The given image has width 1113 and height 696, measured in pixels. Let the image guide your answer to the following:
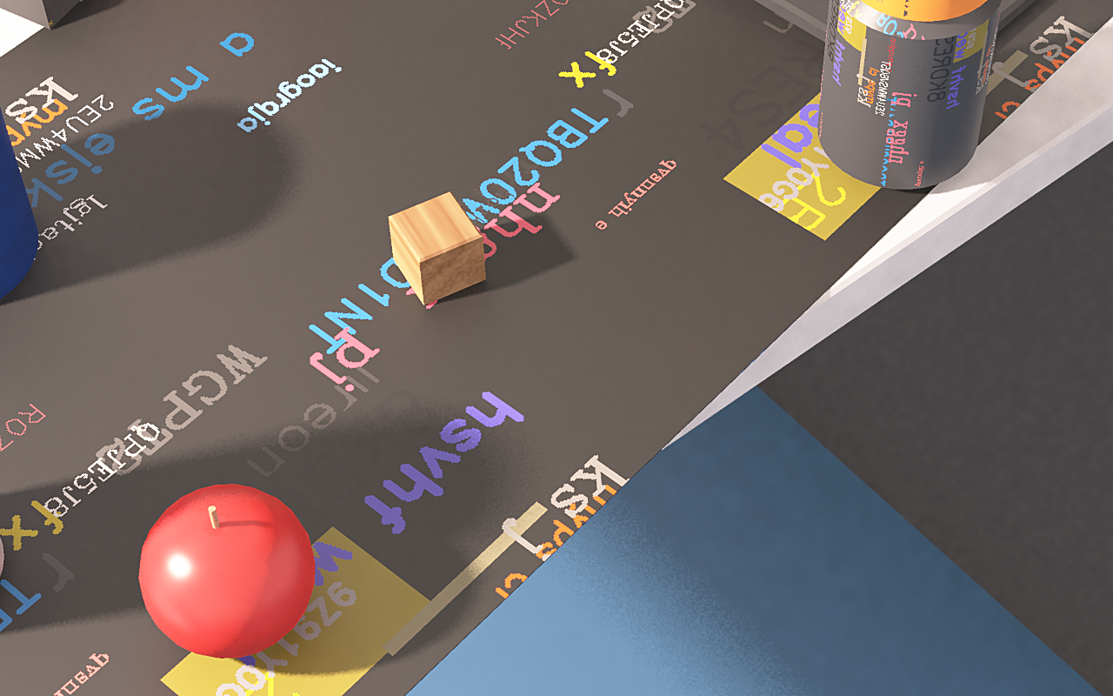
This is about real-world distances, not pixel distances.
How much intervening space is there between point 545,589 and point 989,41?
38.50 inches

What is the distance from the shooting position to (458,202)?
0.89 metres

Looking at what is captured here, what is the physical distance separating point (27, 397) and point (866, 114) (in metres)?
0.35

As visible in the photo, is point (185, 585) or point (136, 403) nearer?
point (185, 585)

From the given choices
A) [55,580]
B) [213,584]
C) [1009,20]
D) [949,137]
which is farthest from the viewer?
[1009,20]

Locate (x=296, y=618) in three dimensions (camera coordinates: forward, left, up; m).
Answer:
(0.767, 0.090, -0.093)

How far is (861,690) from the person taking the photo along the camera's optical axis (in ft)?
5.61

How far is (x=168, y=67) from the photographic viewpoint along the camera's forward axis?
3.202ft

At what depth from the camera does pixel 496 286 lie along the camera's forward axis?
892mm

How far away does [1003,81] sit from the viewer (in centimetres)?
95.8

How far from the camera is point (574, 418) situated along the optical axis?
84.9 cm

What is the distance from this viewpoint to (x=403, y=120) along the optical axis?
952mm

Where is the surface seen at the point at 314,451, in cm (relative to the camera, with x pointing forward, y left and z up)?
(84.2, 9.2, -3.9)

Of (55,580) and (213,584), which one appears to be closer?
(213,584)

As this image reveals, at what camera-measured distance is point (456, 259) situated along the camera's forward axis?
2.872 feet

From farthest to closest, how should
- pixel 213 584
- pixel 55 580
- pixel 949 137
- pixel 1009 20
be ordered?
pixel 1009 20 → pixel 949 137 → pixel 55 580 → pixel 213 584

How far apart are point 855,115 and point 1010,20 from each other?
129 mm

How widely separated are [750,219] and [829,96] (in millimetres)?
59

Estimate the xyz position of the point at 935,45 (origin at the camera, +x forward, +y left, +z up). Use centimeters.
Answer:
(84.9, -14.5, 11.6)

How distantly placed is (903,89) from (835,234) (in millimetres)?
70

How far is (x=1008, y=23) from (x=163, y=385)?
0.40 metres

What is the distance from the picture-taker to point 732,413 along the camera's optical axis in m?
1.88

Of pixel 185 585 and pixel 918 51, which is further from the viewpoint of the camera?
pixel 918 51
